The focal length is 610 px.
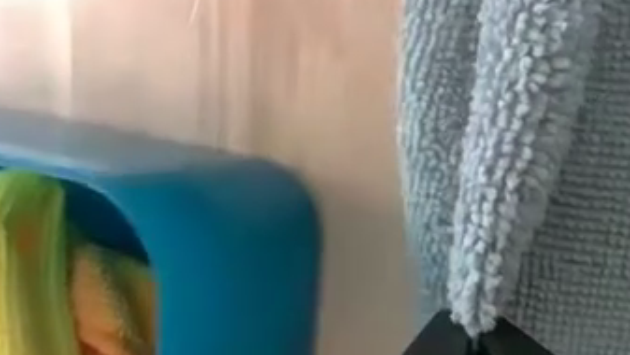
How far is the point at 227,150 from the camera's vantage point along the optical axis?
0.18 m

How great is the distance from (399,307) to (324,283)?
0.86 inches

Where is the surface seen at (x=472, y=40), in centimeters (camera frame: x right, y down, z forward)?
(2.8, -2.5, 10.9)

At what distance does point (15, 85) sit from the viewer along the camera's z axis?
215 mm

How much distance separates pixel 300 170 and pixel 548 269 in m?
0.07

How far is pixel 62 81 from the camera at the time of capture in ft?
0.67

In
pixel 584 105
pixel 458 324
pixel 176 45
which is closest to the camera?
pixel 458 324

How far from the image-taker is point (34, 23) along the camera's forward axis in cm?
20.6

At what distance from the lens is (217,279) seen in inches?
4.99

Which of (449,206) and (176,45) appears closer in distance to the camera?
(449,206)

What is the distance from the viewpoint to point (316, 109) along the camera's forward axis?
16.2 centimetres

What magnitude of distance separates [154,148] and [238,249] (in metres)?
0.04

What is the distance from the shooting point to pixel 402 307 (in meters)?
0.16

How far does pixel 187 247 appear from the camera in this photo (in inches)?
4.71

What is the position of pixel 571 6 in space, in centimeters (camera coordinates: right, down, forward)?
(4.4, -3.0, 10.2)

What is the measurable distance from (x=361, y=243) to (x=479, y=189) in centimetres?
6.1

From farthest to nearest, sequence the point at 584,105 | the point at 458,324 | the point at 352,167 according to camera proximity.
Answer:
the point at 352,167
the point at 584,105
the point at 458,324

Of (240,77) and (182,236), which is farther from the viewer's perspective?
(240,77)

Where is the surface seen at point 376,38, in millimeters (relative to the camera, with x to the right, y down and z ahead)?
(16, -34, 151)

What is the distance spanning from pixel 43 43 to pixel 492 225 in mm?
160

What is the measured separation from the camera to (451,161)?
110 mm

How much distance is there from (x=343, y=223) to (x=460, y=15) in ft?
0.23

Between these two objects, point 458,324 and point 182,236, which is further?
point 182,236
